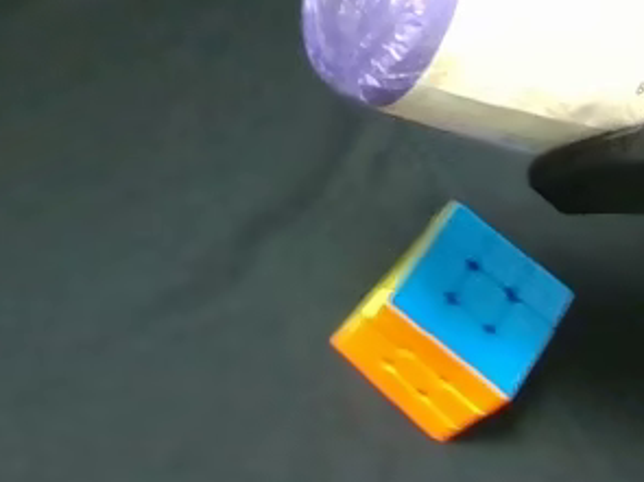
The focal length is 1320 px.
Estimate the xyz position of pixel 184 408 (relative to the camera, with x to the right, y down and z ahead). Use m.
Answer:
(-0.051, 0.062, 0.487)

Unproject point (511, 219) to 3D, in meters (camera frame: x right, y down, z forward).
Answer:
(0.080, -0.009, 0.565)

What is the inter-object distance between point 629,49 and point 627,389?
0.288m

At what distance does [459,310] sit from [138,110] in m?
0.153

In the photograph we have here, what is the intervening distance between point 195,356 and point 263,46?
143 millimetres

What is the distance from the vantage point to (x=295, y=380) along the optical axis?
0.507 m

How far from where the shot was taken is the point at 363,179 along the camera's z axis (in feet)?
1.810

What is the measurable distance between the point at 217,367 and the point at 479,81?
0.235 meters

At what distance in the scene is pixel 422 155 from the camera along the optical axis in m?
0.565

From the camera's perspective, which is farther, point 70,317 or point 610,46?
point 70,317

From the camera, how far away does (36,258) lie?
0.487 m

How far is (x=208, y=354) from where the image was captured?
0.498 m

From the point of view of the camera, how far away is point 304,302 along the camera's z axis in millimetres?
521

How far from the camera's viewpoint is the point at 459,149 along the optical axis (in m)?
0.571

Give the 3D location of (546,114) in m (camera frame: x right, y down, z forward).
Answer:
(0.051, -0.029, 0.303)

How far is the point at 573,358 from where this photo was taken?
555 millimetres

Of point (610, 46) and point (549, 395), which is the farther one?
point (549, 395)

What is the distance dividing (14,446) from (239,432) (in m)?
0.083

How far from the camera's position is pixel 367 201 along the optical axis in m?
0.548

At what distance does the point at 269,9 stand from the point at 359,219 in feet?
0.332

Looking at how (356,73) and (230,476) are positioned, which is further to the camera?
(230,476)
